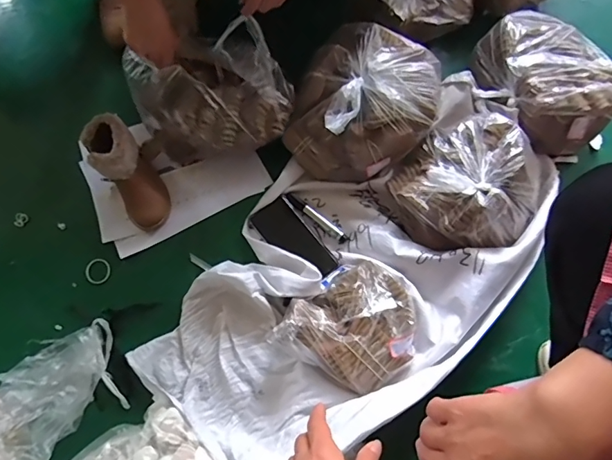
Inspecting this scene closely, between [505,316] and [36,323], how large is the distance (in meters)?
0.803

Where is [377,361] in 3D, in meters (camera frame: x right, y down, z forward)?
(0.108, 0.197, 0.669)

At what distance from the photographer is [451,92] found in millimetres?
795

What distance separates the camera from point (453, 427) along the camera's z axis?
35.4 centimetres

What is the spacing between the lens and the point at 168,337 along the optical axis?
2.408 ft

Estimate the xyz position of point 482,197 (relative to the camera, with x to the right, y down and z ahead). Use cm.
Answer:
(27.1, -4.9, 68.3)

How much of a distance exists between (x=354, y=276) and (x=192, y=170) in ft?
1.197

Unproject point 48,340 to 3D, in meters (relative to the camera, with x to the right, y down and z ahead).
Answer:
(-0.435, 0.187, 0.751)

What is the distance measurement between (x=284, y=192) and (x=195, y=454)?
438mm

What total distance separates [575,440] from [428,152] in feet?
1.829

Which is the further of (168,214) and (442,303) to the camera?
(168,214)

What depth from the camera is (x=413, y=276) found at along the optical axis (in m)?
0.733

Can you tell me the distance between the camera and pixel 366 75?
0.721 m

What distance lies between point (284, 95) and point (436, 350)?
49.5 centimetres

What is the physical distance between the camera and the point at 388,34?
0.778 metres

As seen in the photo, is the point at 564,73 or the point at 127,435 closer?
the point at 127,435

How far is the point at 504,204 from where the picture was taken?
690 millimetres

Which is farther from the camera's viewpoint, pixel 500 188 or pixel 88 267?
pixel 88 267

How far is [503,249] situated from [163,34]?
2.087ft

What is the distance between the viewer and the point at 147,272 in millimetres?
776

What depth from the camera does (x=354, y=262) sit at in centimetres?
74.8
